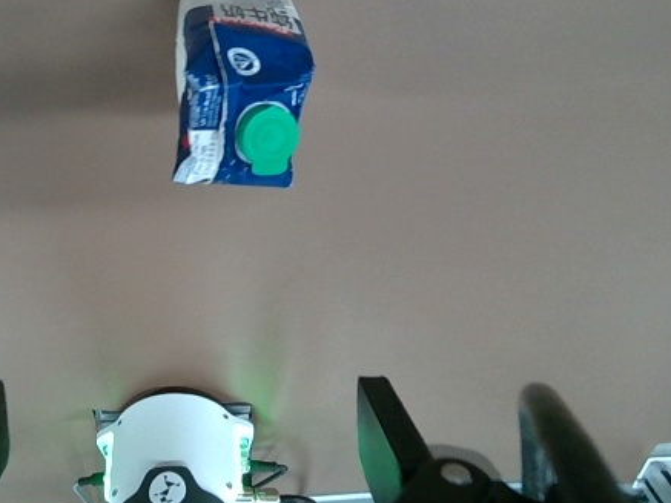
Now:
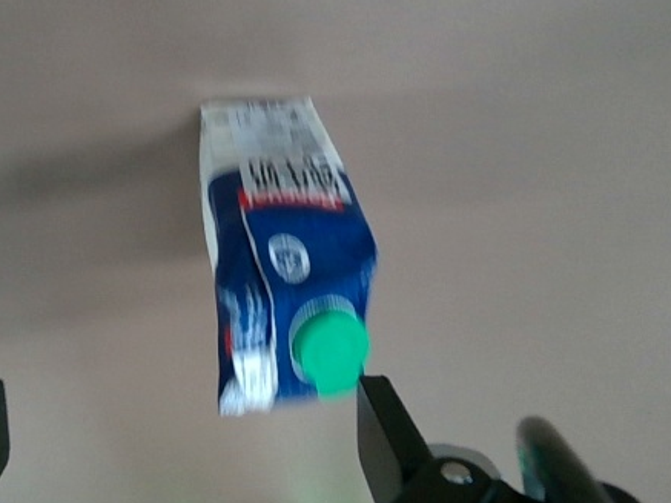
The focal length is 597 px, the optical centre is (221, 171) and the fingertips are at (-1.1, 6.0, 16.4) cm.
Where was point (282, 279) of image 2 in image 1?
[235, 71]
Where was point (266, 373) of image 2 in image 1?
[214, 148]
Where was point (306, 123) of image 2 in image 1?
out of view
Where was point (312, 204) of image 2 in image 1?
[268, 28]
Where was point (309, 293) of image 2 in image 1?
[256, 93]
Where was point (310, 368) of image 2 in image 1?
[249, 148]
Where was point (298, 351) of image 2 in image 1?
[241, 132]
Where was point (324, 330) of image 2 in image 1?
[264, 117]
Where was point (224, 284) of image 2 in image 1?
[189, 71]
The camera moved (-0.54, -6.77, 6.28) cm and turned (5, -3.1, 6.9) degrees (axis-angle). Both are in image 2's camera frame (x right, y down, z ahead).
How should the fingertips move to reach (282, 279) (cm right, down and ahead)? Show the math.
Same point in image 1: (235, 71)
Lens distortion: small
Without the rotation = (235, 71) rotated by (-5, 3.1, -6.9) degrees = (258, 121)
Parallax in y = 121 - 279 = -158 px
Pixels from centre = 121 - 171 = -50 px
Depth = (focal length * move down - pixels from centre * move ahead) / parallax = (597 * (-6.77) - (-50) * 6.28) / (-158) = (-4041.69 - (-314)) / (-158) = -3727.69 / (-158) = 23.6 cm
Right of the camera = (x - centre x) * depth / focal length = (282 - 221) * 23.6 / 597 = 2.4 cm
Down from the camera = (y - centre y) * depth / focal length = (279 - 171) * 23.6 / 597 = 4.3 cm
Offset = (right, down, depth) - fingertips = (2.4, 4.3, 23.6) - (-1.1, 6.0, 16.4) = (3.5, -1.7, 7.2) cm
Between the fingers? no
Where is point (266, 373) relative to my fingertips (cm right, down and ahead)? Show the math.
Same point in image 1: (214, 148)
Lens distortion: small
Without the rotation = (214, 148) rotated by (-5, 3.1, -6.9) degrees = (247, 199)
Parallax in y = 199 - 373 = -174 px
Pixels from centre = 199 - 171 = 28 px
Depth = (focal length * move down - pixels from centre * move ahead) / parallax = (597 * (-6.77) - 28 * 6.28) / (-174) = (-4041.69 - 175.84) / (-174) = -4217.53 / (-174) = 24.2 cm
Right of the camera = (x - centre x) * depth / focal length = (266 - 221) * 24.2 / 597 = 1.8 cm
Down from the camera = (y - centre y) * depth / focal length = (373 - 171) * 24.2 / 597 = 8.2 cm
Offset = (right, down, depth) - fingertips = (1.8, 8.2, 24.2) - (-1.1, 6.0, 16.4) = (2.9, 2.2, 7.8) cm
Between the fingers? no
